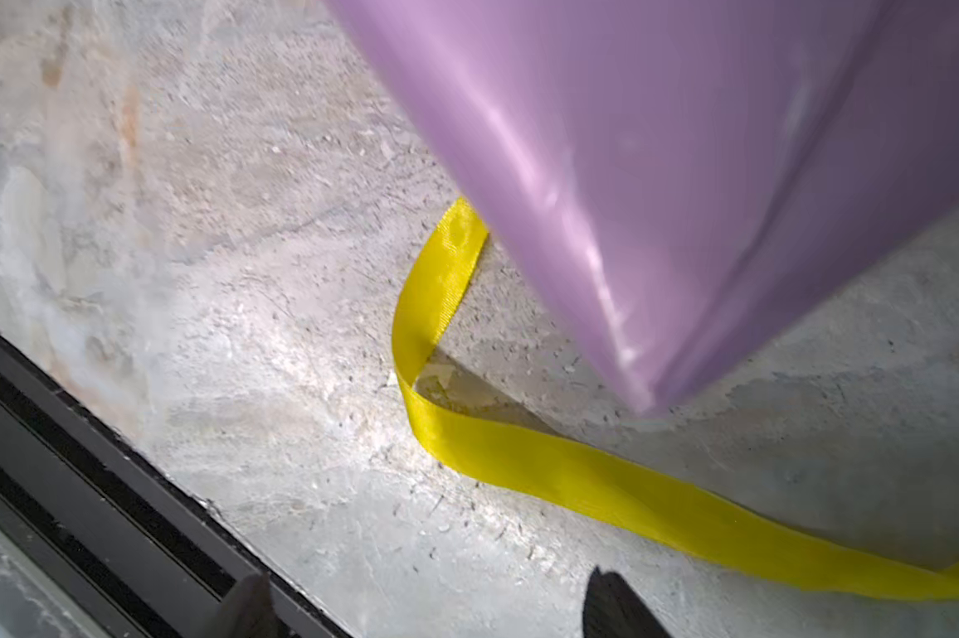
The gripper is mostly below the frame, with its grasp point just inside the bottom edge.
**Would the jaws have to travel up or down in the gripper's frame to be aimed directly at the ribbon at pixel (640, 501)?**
To aim directly at the ribbon at pixel (640, 501), the end effector must shift, in its own frame, down.

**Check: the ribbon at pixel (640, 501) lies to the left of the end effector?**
No

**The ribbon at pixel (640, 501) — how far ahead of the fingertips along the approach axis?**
The remaining forward travel before the fingers are even with the ribbon at pixel (640, 501) is 6.0 cm.

